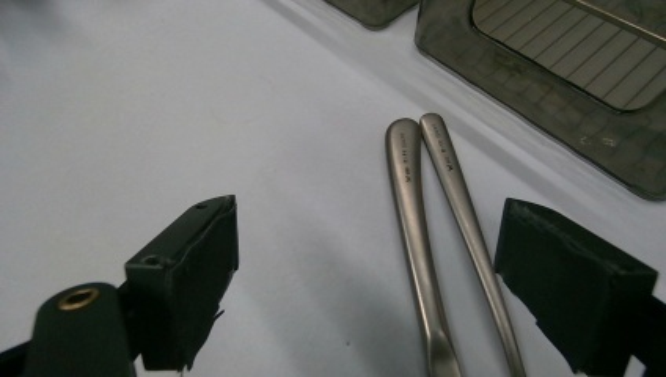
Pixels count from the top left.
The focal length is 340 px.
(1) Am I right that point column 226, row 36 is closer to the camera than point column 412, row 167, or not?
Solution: Nope.
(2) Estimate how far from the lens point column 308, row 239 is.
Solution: 6.1 inches.
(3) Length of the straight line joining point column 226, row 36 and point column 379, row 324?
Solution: 8.1 inches.
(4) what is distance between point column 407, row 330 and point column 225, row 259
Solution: 3.3 inches.
